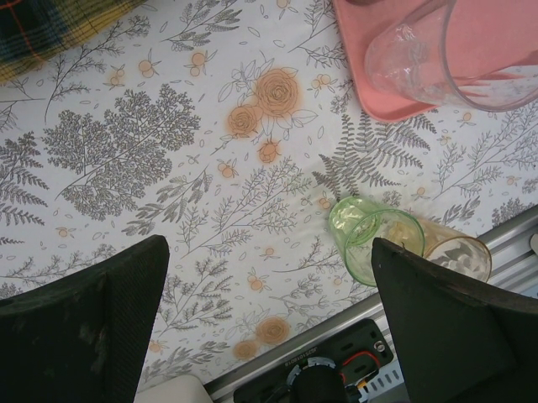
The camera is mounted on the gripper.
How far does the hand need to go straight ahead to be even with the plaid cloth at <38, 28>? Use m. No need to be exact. Roughly 0.18 m.
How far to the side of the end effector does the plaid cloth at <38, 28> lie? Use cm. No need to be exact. Left by 18 cm.
